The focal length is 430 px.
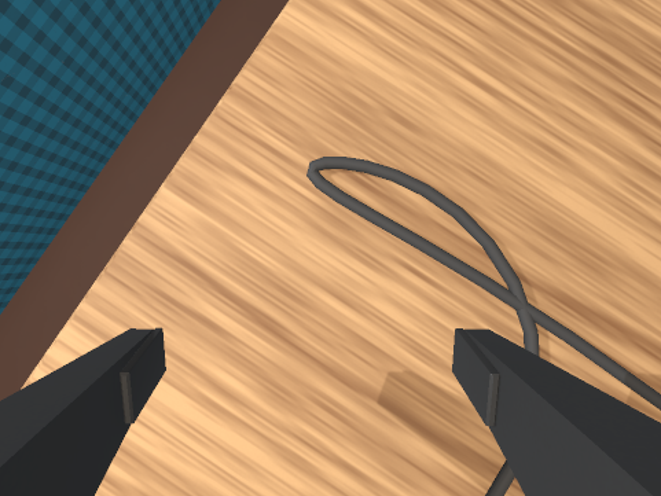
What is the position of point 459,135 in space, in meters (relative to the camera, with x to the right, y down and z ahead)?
(0.050, -0.044, 0.168)

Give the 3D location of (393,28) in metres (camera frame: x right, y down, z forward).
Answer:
(0.025, -0.086, 0.166)

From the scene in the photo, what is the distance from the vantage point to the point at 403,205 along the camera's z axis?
0.166 meters

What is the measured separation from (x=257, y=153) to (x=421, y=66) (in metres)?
0.072

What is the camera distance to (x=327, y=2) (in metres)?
0.164

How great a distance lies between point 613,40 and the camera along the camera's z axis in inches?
6.87

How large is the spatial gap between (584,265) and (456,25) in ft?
0.346

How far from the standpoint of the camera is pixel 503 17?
0.170 meters

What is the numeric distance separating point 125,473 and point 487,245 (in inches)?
6.20

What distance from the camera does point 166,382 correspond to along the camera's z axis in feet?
0.515

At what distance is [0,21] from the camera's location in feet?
1.268

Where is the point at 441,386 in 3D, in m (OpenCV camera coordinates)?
(0.041, 0.052, 0.166)

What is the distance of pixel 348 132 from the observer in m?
0.164

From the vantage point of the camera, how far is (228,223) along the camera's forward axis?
16.0cm

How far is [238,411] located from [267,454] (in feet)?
0.062

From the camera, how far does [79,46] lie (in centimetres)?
50.1
